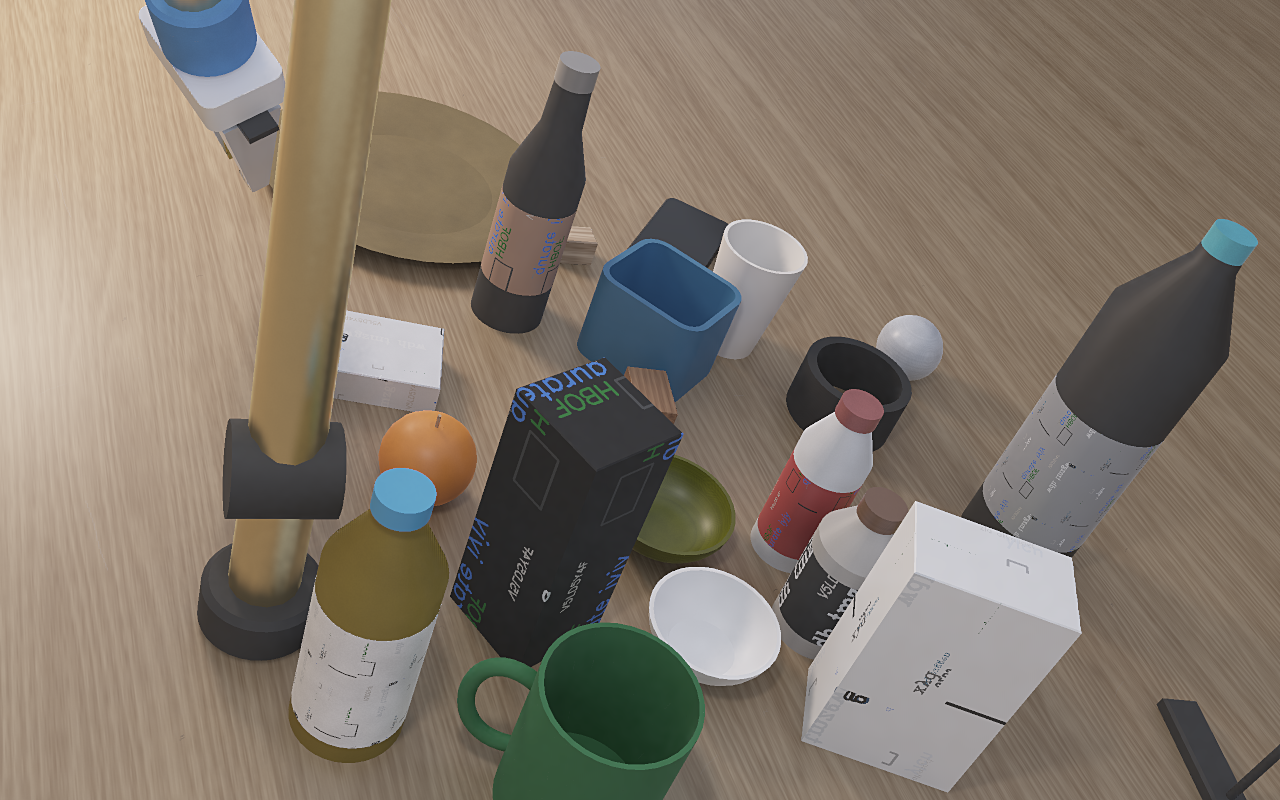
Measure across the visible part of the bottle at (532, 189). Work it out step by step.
Actual size ≈ 5.8 cm
Endpoints: (504, 181), (578, 203)
Size in the image = √((578 − 504)² + (203 − 181)²) = 77 px
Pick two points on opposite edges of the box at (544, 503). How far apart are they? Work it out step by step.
Actual size ≈ 9.7 cm
Endpoints: (488, 478), (634, 543)
Size in the image = √((634 − 488)² + (543 − 478)²) = 160 px
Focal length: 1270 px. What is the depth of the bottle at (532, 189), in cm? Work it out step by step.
Depth = focal length × actual size / size in the image = 1270 × 5.8 / 77 = 95.7 cm
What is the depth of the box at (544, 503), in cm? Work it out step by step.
Depth = focal length × actual size / size in the image = 1270 × 9.7 / 160 = 77.0 cm
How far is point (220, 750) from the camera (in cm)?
69.2
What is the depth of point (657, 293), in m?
1.079
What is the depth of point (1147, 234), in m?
1.541
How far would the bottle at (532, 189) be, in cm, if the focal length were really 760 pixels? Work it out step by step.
Depth = focal length × actual size / size in the image = 760 × 5.8 / 77 = 57.2 cm
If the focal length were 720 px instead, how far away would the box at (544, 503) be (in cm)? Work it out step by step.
Depth = focal length × actual size / size in the image = 720 × 9.7 / 160 = 43.6 cm
